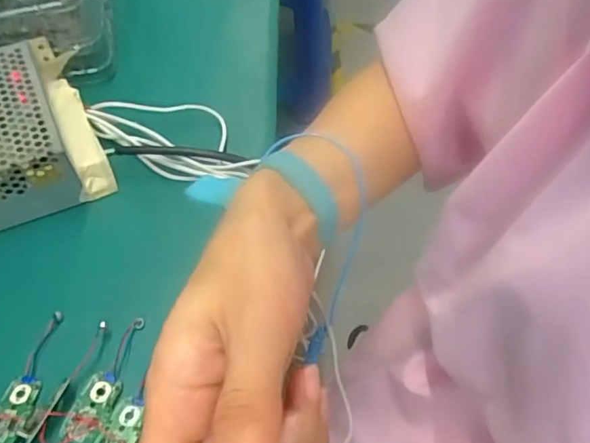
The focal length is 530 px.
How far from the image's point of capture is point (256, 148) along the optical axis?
49.8 cm

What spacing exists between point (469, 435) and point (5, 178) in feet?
1.086

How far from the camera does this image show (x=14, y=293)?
326mm

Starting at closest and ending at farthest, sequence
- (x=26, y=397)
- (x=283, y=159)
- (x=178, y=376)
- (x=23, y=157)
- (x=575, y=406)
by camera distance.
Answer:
(x=178, y=376) < (x=575, y=406) < (x=283, y=159) < (x=26, y=397) < (x=23, y=157)

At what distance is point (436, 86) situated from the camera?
0.282 meters

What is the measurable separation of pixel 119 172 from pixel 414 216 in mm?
262

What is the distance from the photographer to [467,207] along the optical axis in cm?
26.8

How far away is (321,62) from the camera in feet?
4.749

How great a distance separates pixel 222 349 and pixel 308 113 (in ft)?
4.494

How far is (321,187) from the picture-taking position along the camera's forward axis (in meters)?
0.260

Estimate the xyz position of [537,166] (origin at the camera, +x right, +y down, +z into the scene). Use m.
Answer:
(0.106, -0.024, 0.232)

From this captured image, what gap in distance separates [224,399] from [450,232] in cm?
16.9

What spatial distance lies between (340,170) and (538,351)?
0.412ft

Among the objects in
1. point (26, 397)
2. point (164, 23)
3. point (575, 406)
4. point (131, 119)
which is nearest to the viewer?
point (575, 406)

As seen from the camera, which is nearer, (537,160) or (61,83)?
(537,160)

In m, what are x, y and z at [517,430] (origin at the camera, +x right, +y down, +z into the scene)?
(0.108, 0.101, 0.252)

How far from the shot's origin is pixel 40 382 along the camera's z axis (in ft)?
0.959

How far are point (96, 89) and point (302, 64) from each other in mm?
1058

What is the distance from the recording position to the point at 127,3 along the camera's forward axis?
1.497 ft

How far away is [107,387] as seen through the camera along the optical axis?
11.33 inches

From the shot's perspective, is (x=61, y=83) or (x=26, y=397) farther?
(x=61, y=83)

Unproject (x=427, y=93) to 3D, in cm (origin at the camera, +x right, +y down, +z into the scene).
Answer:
(7.1, -6.8, 28.6)

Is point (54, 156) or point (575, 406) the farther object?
point (54, 156)
